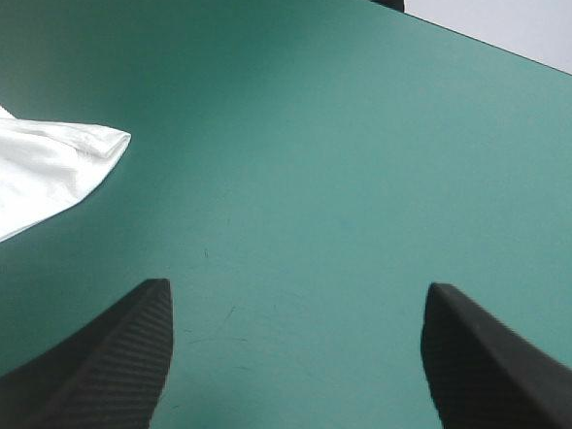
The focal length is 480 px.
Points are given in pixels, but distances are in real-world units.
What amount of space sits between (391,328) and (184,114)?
28.4 cm

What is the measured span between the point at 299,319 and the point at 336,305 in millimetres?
36

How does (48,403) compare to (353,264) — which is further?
(353,264)

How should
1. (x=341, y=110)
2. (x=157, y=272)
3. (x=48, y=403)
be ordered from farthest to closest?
1. (x=341, y=110)
2. (x=157, y=272)
3. (x=48, y=403)

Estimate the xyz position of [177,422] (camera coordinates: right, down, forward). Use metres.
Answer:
(-0.082, 0.157, 0.377)

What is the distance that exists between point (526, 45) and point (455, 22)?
249mm

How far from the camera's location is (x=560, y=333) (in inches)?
17.75

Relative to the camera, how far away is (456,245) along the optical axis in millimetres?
469

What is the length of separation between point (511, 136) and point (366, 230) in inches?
8.24

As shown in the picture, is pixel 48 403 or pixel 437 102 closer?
pixel 48 403

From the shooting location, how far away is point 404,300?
0.440 metres

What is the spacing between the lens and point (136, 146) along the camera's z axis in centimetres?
45.5

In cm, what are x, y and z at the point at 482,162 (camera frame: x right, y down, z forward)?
(20.9, -5.5, 50.8)

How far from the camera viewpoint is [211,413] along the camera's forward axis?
0.383m

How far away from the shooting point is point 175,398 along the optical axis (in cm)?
38.2

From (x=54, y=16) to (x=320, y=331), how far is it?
0.412m

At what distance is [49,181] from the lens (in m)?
0.428

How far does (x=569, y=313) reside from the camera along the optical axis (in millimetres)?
460

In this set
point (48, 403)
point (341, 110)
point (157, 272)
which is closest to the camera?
point (48, 403)

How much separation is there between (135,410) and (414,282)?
0.378m

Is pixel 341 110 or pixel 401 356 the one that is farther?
pixel 341 110

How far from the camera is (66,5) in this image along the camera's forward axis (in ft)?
1.639

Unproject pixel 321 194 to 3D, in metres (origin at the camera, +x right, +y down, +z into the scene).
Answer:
(0.035, -0.020, 0.467)
